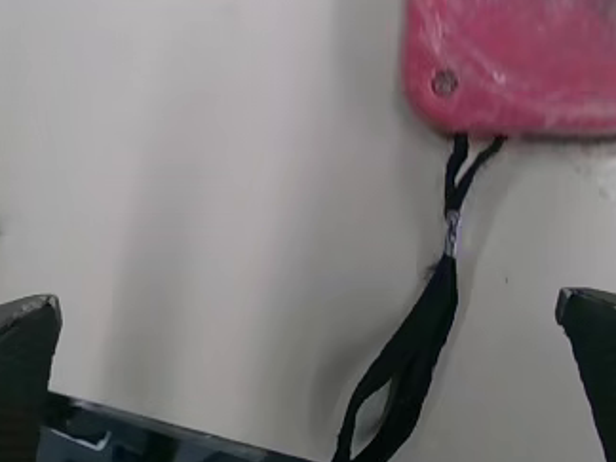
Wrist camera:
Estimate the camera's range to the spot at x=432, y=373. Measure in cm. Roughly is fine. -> about 16 centimeters
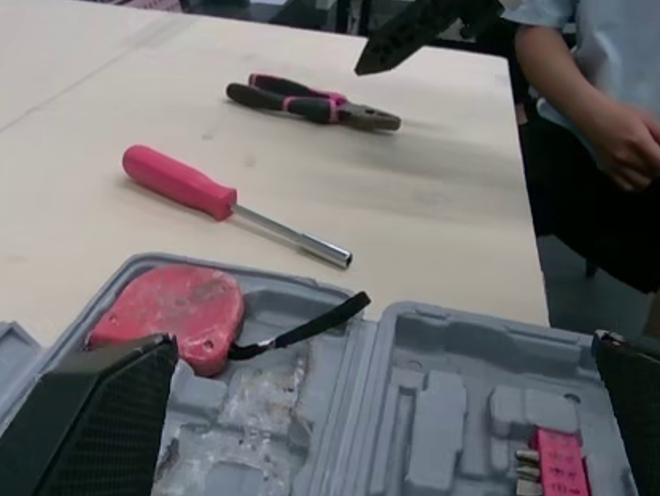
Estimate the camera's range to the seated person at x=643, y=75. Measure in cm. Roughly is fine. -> about 86 centimeters
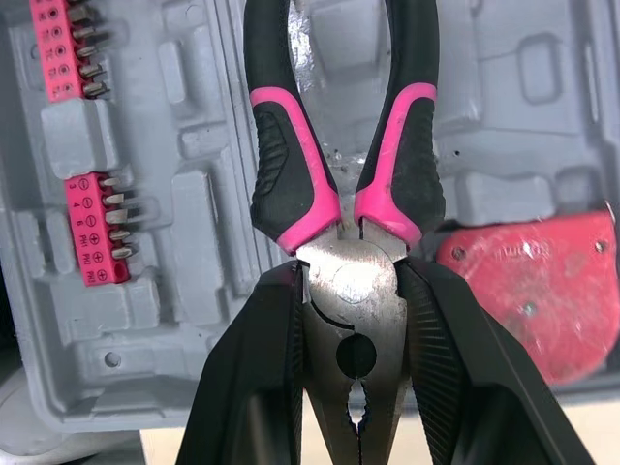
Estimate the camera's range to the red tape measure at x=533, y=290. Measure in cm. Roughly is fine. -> about 13 centimeters
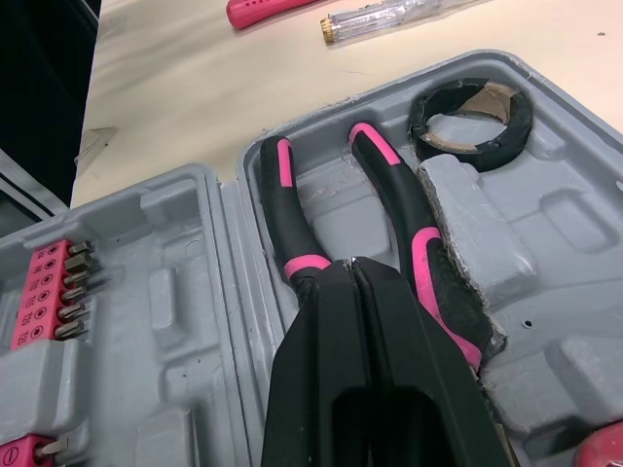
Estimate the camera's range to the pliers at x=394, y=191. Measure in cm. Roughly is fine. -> about 14 centimeters
